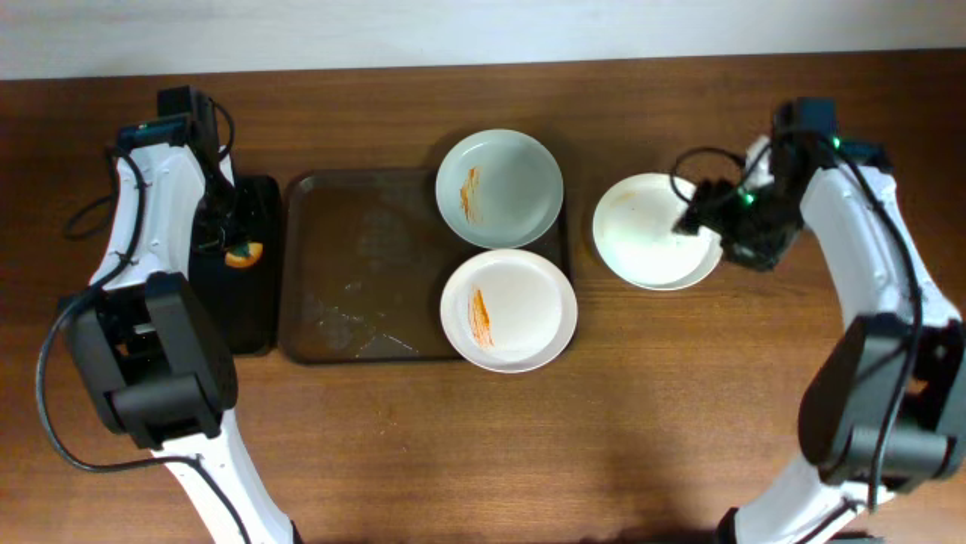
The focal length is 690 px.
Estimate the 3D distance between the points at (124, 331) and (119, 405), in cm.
6.0
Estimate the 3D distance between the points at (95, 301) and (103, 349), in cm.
3.6
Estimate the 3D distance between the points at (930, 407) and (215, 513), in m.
0.578
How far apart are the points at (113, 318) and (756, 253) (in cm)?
64.6
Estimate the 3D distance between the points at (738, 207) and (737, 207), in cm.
0.3
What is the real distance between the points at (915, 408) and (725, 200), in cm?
34.2
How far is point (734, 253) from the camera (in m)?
0.793
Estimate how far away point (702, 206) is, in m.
0.794
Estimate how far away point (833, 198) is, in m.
0.571
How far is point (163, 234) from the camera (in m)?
0.555
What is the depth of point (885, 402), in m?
0.470
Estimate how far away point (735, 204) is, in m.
0.770
